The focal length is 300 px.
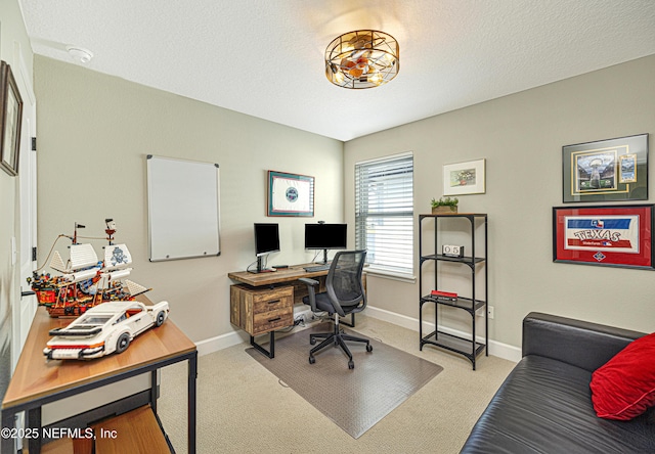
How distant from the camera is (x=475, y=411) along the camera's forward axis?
2.02 m

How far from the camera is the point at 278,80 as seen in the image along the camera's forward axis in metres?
2.41

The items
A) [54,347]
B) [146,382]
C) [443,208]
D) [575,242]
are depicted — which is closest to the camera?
[54,347]

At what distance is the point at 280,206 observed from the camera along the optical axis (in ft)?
11.5

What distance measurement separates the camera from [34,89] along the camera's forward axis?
2.07 meters

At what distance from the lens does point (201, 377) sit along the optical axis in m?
2.44

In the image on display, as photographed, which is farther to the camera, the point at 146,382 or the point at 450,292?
the point at 450,292

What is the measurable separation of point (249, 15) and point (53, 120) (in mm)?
1667

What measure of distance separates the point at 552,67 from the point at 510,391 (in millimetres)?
2302

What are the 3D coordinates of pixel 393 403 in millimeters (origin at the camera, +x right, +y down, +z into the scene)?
(475, 1270, 2123)

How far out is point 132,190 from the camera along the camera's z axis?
8.15 feet

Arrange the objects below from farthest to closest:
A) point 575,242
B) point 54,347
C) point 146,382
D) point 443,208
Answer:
point 443,208 > point 575,242 > point 146,382 > point 54,347

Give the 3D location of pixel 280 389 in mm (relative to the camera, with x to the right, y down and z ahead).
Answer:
(-364, 1266, 2305)

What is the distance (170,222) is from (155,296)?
657mm

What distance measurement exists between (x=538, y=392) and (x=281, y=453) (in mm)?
1407

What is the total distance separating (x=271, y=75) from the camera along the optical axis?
2.33 m

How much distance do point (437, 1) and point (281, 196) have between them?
239cm

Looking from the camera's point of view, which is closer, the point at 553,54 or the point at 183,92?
the point at 553,54

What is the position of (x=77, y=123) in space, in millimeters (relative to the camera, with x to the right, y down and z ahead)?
(-1894, -786, 2234)

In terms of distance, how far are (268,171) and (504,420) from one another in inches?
116

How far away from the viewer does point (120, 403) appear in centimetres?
149

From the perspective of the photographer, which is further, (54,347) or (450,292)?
(450,292)

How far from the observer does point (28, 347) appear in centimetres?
104
